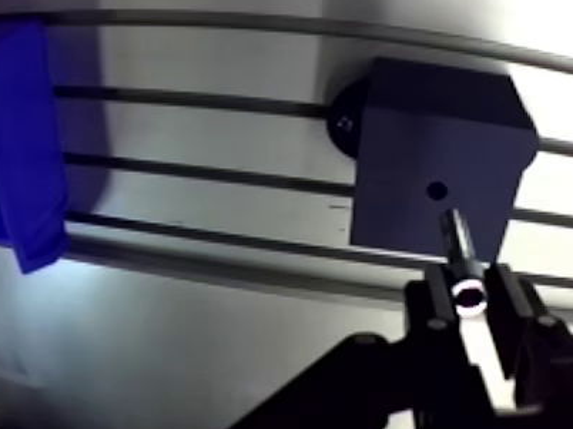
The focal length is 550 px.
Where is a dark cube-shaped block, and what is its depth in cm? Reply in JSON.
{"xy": [448, 134], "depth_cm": 23.0}
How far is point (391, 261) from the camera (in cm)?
36.7
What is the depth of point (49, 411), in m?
0.514
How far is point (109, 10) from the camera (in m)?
0.279
